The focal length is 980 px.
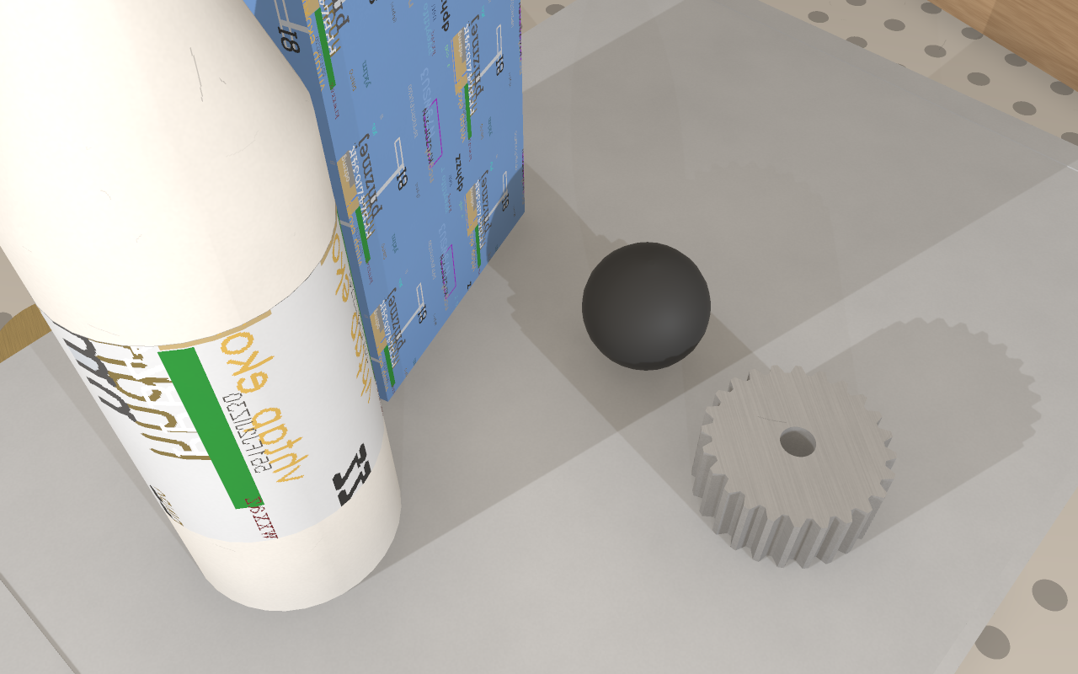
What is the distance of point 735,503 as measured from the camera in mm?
264

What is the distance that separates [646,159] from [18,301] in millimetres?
536

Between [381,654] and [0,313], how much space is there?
57.3cm

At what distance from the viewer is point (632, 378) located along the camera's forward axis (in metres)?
0.311

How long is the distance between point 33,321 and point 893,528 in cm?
48.0

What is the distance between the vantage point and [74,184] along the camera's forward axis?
0.489ft

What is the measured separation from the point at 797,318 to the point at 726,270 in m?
0.030

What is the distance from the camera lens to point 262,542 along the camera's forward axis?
0.233 metres

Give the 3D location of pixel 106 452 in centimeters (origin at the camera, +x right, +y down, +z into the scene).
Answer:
(-13.0, 3.5, 29.5)

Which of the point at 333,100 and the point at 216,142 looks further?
the point at 333,100

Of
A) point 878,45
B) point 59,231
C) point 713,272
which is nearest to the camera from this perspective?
point 59,231

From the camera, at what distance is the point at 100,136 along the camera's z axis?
146 millimetres

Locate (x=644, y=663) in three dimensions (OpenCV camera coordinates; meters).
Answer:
(0.027, 0.085, 0.254)

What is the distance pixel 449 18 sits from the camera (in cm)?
25.4

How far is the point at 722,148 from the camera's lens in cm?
38.1

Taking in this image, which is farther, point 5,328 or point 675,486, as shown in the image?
point 5,328

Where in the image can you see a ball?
(646,306)

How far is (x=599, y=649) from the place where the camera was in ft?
0.841
